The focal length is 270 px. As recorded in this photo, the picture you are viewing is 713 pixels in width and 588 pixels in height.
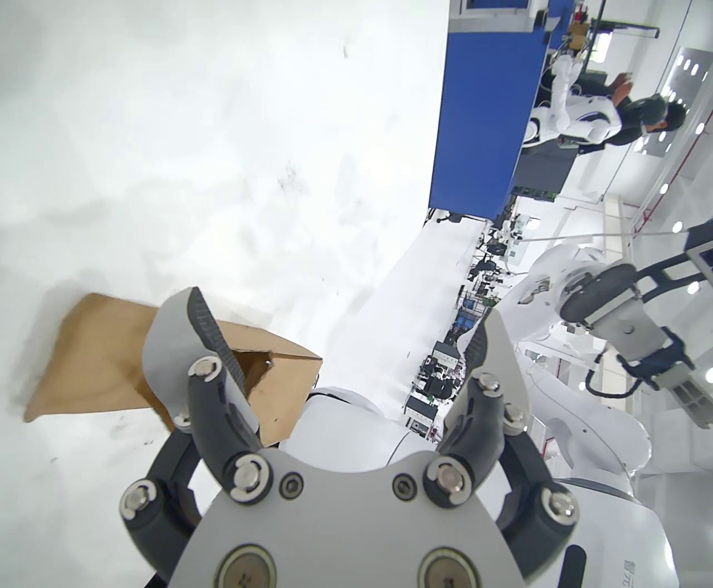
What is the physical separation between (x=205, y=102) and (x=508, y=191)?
44.73 inches

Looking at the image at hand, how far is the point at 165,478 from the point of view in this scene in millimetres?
72

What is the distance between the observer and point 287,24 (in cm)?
18.7

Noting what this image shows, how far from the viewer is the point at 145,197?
0.507ft

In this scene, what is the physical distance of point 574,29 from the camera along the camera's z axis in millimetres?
1695

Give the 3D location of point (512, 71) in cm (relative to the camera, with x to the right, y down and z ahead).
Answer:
(49.5, -68.5, 74.2)

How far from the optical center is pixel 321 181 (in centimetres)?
28.5

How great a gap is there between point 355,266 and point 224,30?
306 mm

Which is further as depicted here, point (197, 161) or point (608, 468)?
point (608, 468)

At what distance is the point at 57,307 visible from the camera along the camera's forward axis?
135 millimetres

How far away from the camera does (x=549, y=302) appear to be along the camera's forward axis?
35.1cm

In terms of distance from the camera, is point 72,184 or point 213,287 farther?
point 213,287

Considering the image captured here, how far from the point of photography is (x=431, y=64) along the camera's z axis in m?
0.396

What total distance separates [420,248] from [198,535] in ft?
11.808

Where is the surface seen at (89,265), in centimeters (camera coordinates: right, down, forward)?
(-14.5, -2.0, 14.2)

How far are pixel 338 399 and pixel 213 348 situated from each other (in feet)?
1.626

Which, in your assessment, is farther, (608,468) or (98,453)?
(608,468)
